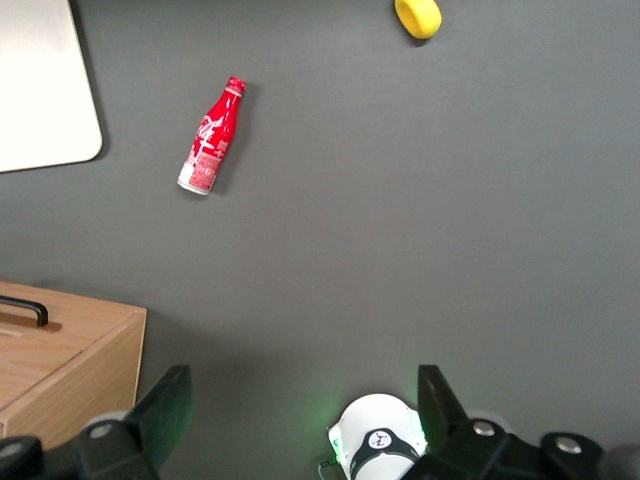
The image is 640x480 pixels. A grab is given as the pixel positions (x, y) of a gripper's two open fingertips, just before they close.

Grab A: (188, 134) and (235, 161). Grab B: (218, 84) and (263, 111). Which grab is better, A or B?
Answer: A

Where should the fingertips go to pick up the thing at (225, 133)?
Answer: [[196, 126], [237, 145]]

